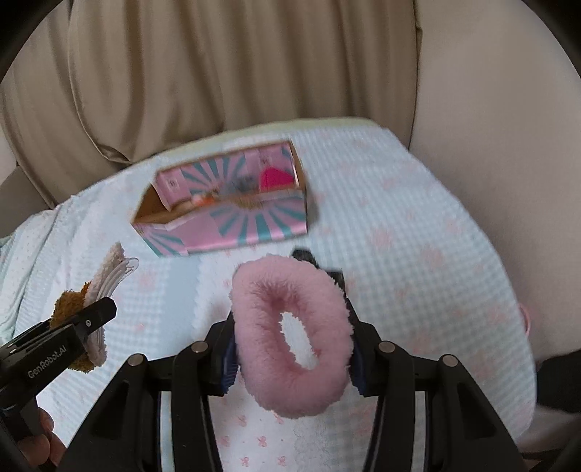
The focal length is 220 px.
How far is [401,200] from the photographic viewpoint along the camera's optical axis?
1.341 feet

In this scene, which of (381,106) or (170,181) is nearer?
(170,181)

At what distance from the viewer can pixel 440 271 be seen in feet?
0.995

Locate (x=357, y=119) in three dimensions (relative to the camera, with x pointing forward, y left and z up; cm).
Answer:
(72.2, -25.1, 48.1)

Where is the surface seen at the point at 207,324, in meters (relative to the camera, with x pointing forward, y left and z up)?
(0.303, 0.126, -0.118)

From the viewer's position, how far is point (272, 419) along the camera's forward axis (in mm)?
209

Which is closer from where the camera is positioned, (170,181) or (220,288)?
(220,288)

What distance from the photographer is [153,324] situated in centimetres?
30.5

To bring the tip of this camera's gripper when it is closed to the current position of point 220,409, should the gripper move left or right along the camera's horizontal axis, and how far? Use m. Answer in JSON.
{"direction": "left", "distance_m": 0.093}

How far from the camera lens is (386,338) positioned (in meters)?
0.258

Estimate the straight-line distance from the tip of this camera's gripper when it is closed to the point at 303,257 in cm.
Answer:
20.1

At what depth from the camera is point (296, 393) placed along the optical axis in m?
0.069

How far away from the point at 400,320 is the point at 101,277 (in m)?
0.342

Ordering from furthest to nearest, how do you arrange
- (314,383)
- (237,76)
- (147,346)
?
(237,76) > (147,346) > (314,383)

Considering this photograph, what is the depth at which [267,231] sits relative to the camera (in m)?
0.371

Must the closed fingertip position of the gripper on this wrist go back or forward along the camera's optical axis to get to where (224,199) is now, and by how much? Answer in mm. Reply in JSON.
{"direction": "forward", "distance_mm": 185}

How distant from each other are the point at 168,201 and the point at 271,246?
0.904 ft

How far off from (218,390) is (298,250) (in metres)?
0.287

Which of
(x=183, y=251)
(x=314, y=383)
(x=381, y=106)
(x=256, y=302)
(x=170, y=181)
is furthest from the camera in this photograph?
(x=381, y=106)

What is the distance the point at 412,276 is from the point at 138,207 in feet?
1.621

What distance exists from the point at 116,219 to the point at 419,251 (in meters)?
0.747

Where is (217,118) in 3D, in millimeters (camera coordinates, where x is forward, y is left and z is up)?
(777, 307, 529)

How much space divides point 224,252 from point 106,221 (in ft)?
1.533

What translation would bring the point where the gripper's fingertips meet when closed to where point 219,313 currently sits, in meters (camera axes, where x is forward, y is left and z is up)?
(0.184, 0.110, -0.065)

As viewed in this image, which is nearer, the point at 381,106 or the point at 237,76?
the point at 237,76

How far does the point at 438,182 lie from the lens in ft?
1.401

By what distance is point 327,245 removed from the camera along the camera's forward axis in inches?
14.36
